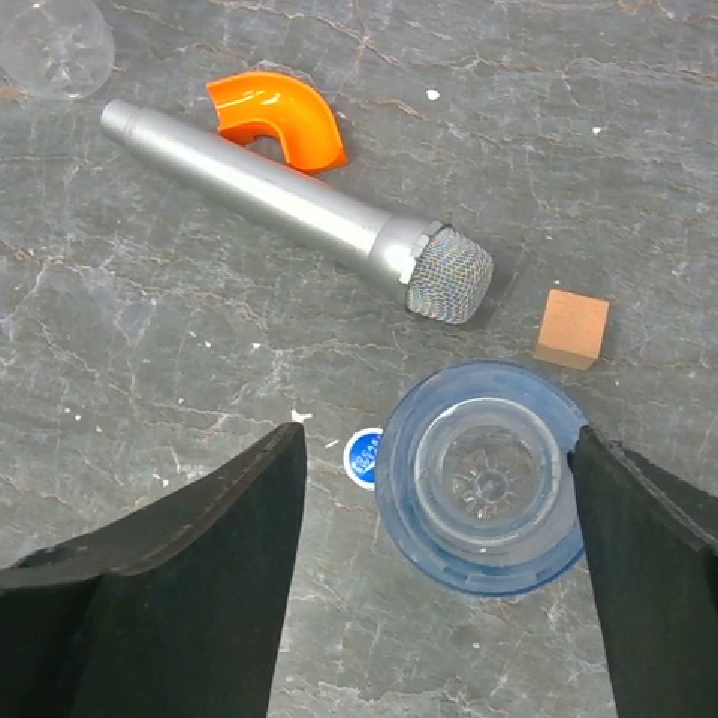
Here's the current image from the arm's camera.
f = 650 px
**What lateral offset separates the bottle at (47, 36) from the gripper's fingertips? Round it.**
left: 21 cm

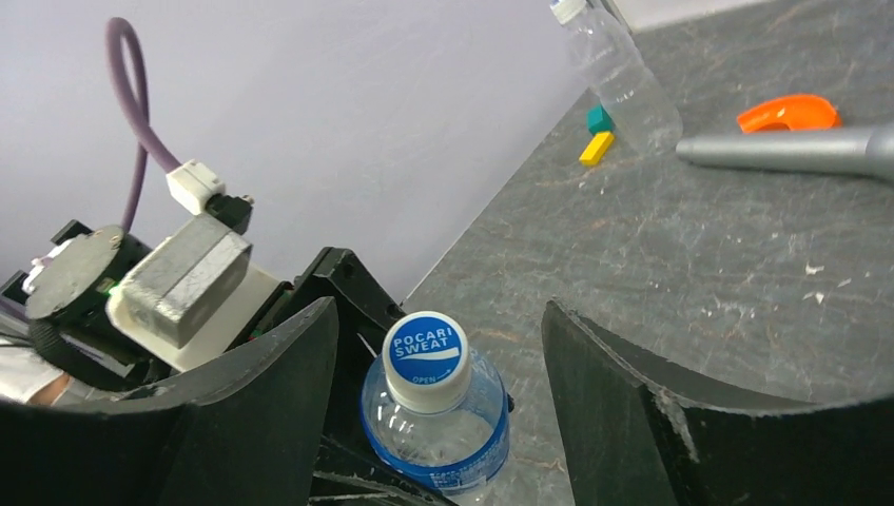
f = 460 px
**What lateral offset separates the bottle at (606, 58) from the gripper's fingertips? Round it.**
right: 17 cm

